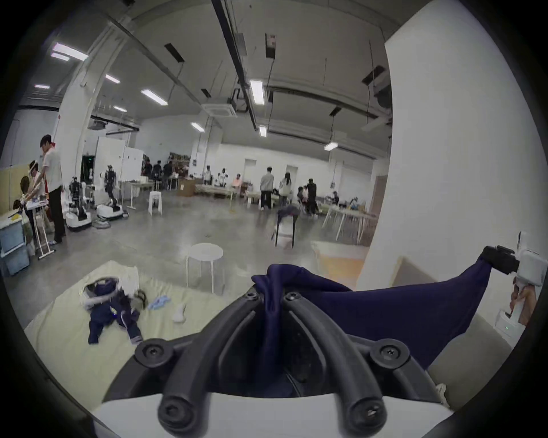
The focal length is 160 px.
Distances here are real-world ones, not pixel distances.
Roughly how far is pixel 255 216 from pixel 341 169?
18.023ft

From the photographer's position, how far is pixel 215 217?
166.28 inches

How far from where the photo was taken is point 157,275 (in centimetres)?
144.3

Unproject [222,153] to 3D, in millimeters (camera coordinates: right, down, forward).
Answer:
(-2680, -3420, 7720)

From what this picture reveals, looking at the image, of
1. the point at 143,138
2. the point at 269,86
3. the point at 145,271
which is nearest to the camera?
the point at 145,271

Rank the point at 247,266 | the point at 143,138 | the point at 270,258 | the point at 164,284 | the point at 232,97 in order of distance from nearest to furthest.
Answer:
the point at 164,284 < the point at 247,266 < the point at 270,258 < the point at 232,97 < the point at 143,138

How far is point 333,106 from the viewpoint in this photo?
623.7 centimetres

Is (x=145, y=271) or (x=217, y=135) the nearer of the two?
(x=145, y=271)

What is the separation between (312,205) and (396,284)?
637.4 cm

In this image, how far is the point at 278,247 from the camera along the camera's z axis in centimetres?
296.1

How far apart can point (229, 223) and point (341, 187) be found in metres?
6.431

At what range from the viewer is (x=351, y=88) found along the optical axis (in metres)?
4.314

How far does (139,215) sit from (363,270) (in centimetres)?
451.7

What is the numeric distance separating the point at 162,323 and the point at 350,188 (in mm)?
9028

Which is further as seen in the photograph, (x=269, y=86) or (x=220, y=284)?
(x=269, y=86)

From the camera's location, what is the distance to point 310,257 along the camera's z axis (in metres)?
2.750

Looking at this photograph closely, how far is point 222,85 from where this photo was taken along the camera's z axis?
543.0 centimetres

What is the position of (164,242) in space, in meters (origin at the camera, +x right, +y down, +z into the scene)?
(-1.762, 0.368, 2.226)

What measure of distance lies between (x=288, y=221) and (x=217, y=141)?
6917mm

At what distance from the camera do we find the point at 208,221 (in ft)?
12.211

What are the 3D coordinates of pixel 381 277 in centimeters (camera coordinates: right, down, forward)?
(85.0, 45.7, 105.7)

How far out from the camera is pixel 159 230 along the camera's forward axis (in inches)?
102.29

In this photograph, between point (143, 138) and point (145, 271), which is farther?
point (143, 138)
